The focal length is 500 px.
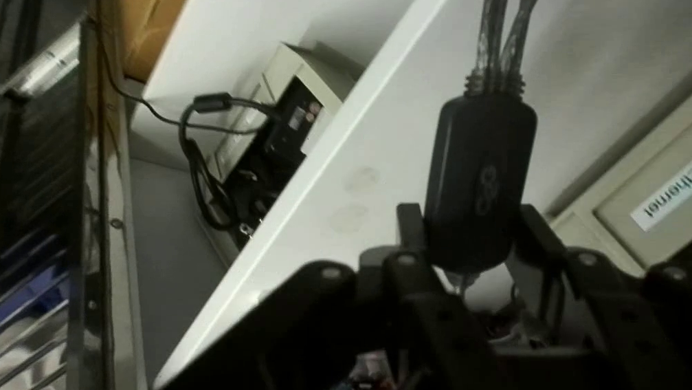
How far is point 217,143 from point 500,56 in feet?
1.499

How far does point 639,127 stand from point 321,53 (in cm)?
38.5

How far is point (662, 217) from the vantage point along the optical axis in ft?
0.782

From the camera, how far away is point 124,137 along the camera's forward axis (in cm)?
56.4

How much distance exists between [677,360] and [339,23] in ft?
1.813

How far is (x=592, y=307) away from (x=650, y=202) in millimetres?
181

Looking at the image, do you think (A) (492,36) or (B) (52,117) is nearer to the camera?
(A) (492,36)

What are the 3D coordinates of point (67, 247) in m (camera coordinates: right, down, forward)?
(-0.226, 0.044, 0.425)

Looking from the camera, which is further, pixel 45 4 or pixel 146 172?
pixel 45 4

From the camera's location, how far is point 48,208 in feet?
1.741

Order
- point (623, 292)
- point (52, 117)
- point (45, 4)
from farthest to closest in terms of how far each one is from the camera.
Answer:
point (45, 4) → point (52, 117) → point (623, 292)

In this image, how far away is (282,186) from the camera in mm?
520

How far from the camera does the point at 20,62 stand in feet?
2.693

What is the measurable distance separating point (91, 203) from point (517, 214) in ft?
1.328

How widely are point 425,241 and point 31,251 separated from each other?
0.473 metres

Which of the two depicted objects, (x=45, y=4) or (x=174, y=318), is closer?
(x=174, y=318)

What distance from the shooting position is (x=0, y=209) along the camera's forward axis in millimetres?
590

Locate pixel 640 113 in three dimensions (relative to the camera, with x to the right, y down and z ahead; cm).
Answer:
(17.5, -4.8, 29.1)

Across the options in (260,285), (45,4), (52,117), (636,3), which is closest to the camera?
(636,3)

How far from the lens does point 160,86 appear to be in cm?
57.3

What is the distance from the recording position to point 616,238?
25.1 cm

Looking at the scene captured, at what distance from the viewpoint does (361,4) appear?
1.887 ft

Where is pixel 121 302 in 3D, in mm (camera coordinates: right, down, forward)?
(-173, 83, 400)
